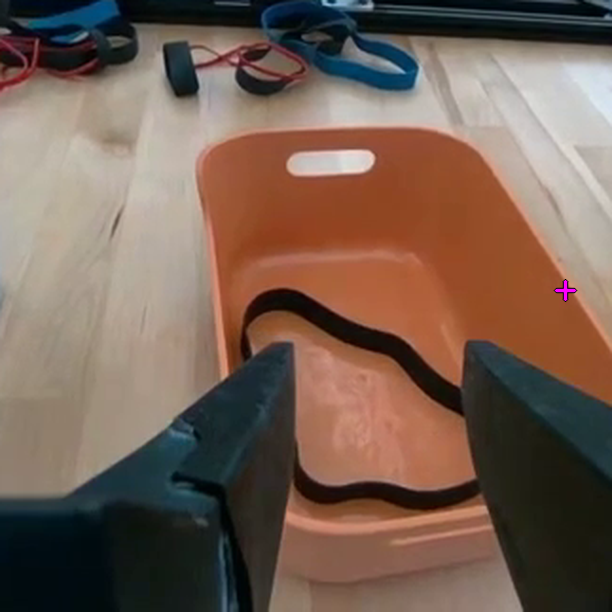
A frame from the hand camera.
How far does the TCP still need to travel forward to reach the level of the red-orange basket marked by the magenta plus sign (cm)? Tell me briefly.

I'd say 13.3 cm.

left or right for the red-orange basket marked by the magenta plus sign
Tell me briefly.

Confirmed: right.

